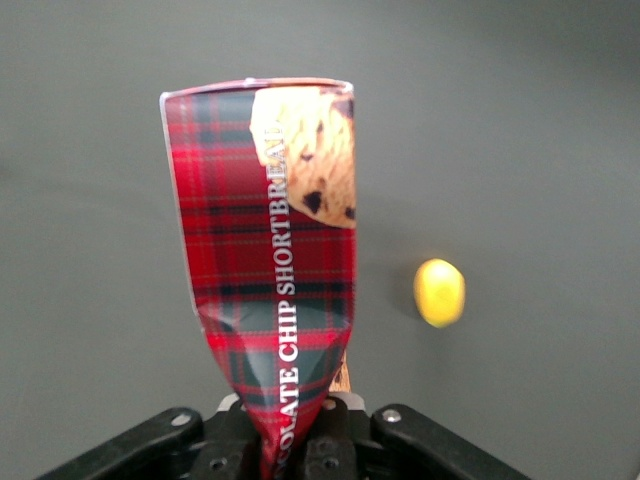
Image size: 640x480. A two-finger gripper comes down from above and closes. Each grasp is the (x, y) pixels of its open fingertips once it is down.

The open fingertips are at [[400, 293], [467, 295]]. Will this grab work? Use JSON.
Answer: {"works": true}

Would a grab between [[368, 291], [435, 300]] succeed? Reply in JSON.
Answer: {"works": false, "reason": "finger_hits_object"}

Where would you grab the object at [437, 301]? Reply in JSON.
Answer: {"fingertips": [[419, 320], [450, 258]]}

